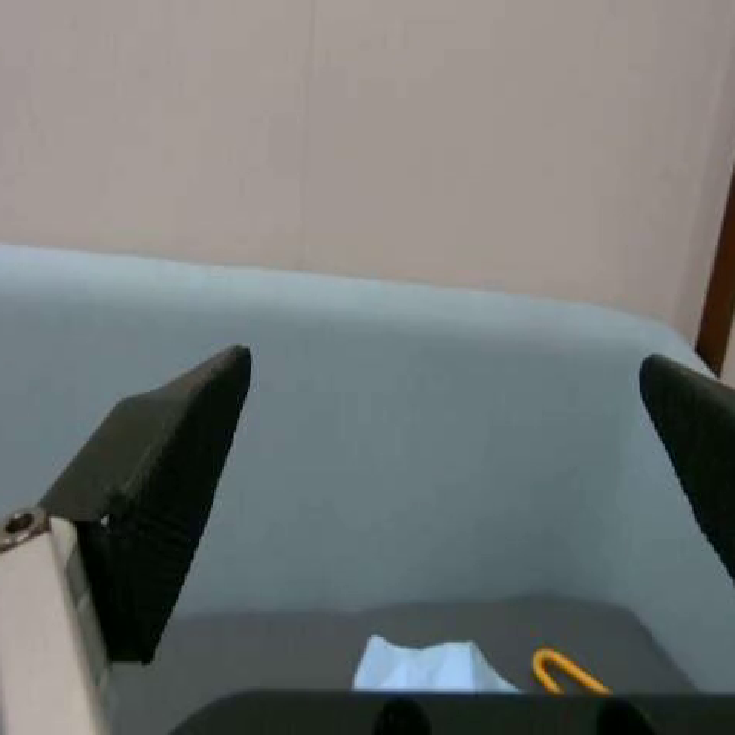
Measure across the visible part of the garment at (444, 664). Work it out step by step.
Real span: about 16.4 cm
Opposite edges: (359, 663), (492, 665)
Apparent span = sqrt((492 - 359)^2 + (665 - 663)^2) = 133 px
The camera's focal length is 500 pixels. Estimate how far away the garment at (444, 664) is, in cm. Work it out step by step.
Depth = focal length * real span / apparent span = 500 * 16.4 / 133 = 61.7 cm
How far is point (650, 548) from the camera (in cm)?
81.6
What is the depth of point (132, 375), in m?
0.655
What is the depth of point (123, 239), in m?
0.735
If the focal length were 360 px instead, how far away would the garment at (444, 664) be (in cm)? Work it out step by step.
Depth = focal length * real span / apparent span = 360 * 16.4 / 133 = 44.4 cm
